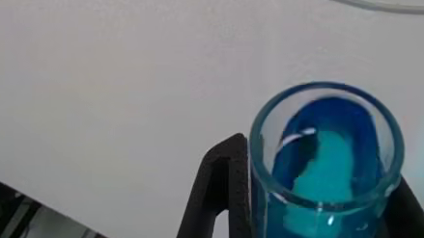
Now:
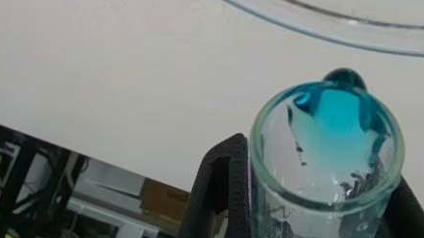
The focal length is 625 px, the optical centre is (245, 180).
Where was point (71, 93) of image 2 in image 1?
[21, 114]
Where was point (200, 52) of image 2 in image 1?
[163, 69]
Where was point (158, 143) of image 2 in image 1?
[104, 183]
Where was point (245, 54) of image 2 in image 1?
[210, 73]
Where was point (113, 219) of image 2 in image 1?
out of view
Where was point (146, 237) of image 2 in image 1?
out of view
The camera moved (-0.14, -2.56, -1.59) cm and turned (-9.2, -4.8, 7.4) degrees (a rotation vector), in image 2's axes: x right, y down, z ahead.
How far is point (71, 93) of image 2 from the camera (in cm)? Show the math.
Same point in image 1: (21, 114)
Lens distortion: small
Corrected for the turn = (21, 114) rotated by (9.2, 4.8, -7.4) degrees = (60, 40)
Shift in y = 40 - 93 = -53 px
Pixels from centre = 40 - 180 = -140 px
Depth = (focal length * move down - pixels from centre * move ahead) / shift = (625 * (-2.56) - (-140) * (-1.59)) / (-53) = (-1600 - 222.6) / (-53) = -1822.6 / (-53) = 34.4 cm
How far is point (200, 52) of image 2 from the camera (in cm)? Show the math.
Same point in image 1: (163, 69)
Lens distortion: small
Corrected for the turn = (163, 69) rotated by (9.2, 4.8, -7.4) degrees = (193, -28)
Shift in y = -28 - 52 = -80 px
Pixels from centre = -28 - 180 = -208 px
Depth = (focal length * move down - pixels from centre * move ahead) / shift = (625 * (-2.56) - (-208) * (-1.59)) / (-80) = (-1600 - 330.72) / (-80) = -1930.72 / (-80) = 24.1 cm
